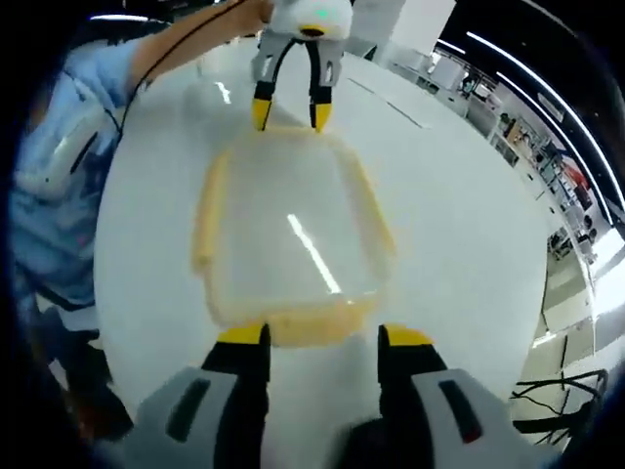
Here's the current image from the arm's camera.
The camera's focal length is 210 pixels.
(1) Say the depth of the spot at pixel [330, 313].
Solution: 0.141 m
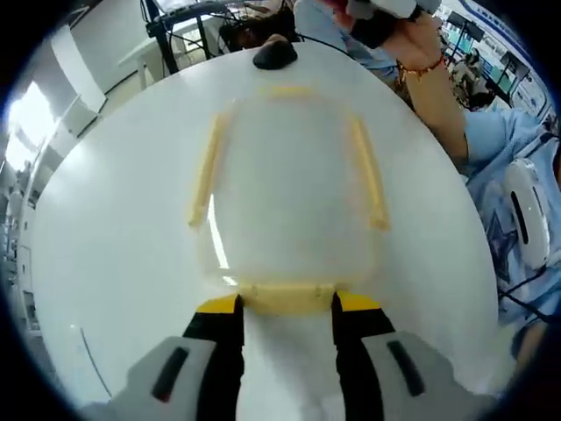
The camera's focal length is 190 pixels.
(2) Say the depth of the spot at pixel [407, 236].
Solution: 0.134 m
